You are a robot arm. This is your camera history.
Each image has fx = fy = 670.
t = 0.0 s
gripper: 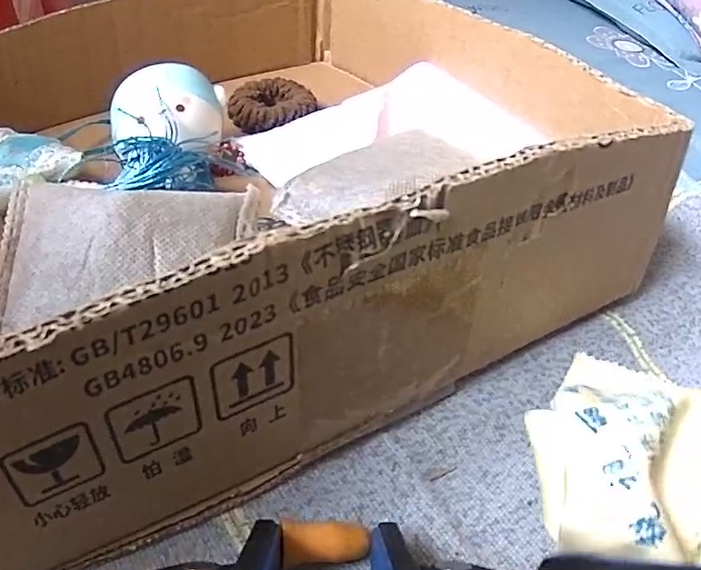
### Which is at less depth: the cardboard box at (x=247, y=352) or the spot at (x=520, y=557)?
cardboard box at (x=247, y=352)

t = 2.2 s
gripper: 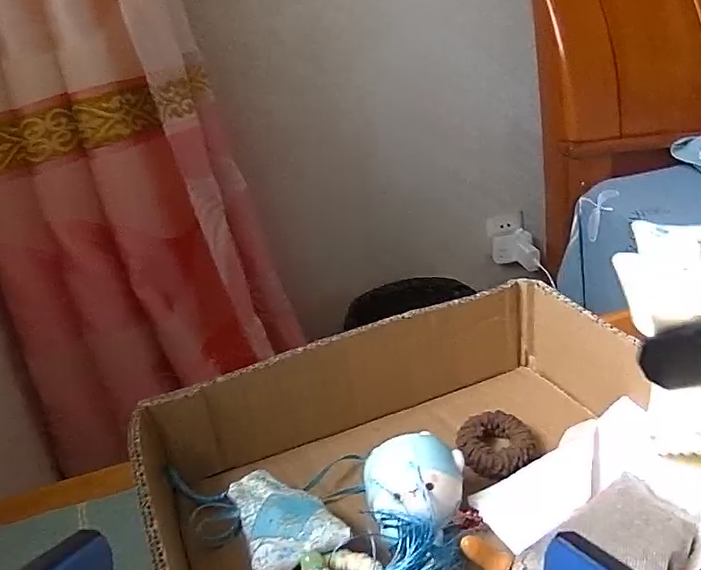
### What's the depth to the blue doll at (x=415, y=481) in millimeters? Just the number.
280

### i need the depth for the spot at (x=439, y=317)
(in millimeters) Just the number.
389

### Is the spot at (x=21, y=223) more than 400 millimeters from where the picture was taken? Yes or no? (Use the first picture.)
no

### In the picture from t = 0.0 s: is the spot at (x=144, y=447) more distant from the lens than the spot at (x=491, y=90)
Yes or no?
no

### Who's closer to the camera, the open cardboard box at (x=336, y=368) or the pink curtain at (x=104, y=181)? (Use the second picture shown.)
open cardboard box

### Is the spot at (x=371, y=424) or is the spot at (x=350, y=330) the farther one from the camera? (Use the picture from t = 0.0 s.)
spot at (x=371, y=424)

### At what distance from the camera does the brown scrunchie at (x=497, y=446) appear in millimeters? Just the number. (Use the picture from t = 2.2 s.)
346

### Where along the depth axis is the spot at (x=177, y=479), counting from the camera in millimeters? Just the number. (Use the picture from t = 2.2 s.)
334

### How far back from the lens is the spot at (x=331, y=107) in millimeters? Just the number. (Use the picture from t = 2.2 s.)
1153

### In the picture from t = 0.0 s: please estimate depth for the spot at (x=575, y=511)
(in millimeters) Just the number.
134

